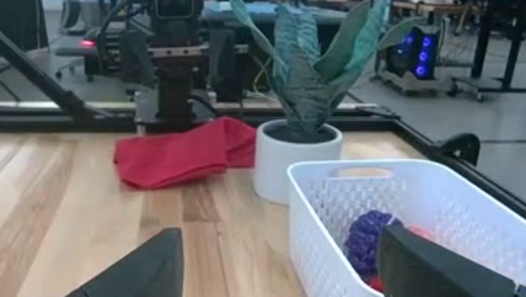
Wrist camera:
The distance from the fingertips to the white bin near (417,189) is 36.1 centimetres.
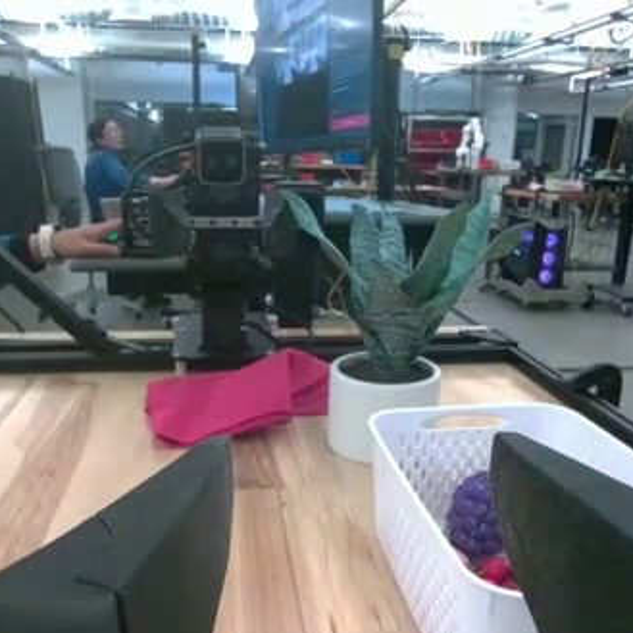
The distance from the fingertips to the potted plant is 44.0 centimetres.
